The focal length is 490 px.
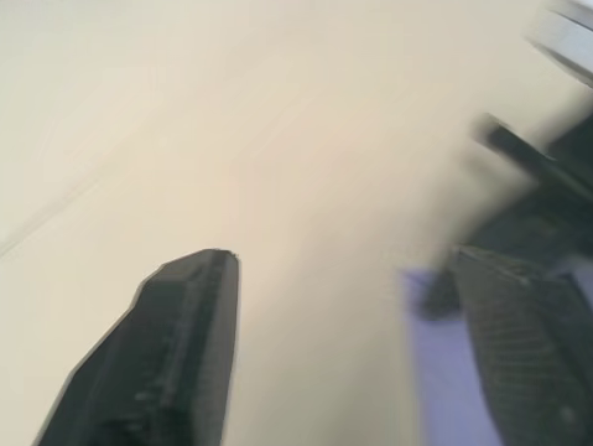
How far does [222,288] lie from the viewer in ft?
0.256

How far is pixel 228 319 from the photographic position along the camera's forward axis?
0.285 feet

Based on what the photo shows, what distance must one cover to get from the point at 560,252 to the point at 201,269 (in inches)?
5.22

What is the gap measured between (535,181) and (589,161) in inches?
0.75

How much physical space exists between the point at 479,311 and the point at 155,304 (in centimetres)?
5.7

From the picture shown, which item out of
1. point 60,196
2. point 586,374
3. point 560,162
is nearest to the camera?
point 586,374

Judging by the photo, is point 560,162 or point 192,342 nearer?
point 192,342

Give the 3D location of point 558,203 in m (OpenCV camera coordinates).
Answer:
(0.090, -0.007, 0.165)

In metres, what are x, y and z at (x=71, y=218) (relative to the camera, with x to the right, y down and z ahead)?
(-0.119, -0.002, 0.256)

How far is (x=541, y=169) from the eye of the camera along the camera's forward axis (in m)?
0.163

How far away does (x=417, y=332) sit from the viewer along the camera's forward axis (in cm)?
18.4

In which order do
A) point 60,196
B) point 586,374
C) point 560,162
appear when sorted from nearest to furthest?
point 586,374 → point 560,162 → point 60,196

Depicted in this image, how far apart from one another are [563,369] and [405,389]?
4.65 inches

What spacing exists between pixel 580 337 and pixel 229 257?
5.6 cm

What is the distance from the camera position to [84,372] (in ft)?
0.203

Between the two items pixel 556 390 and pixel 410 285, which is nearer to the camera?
pixel 556 390

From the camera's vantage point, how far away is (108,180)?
272mm

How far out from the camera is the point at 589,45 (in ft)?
0.412

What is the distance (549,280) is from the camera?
7.3cm

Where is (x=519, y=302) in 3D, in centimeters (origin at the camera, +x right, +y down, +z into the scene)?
(3.3, 1.2, 7.2)

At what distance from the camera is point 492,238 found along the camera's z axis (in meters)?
0.174

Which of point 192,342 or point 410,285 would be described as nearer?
point 192,342
